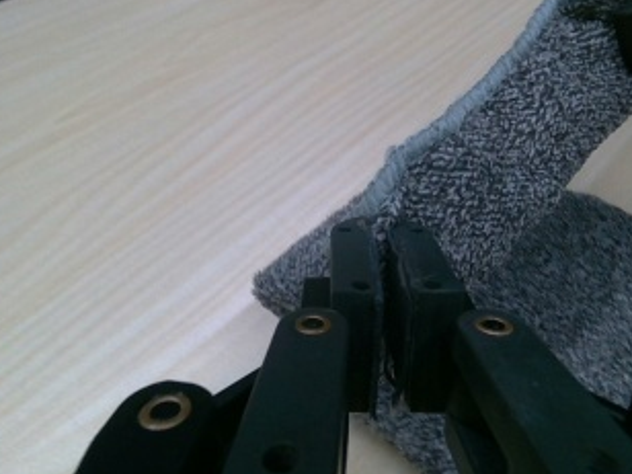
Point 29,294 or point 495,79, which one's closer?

point 495,79

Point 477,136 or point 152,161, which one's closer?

point 477,136

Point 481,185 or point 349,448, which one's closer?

point 481,185

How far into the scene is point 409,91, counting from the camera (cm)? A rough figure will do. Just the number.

26

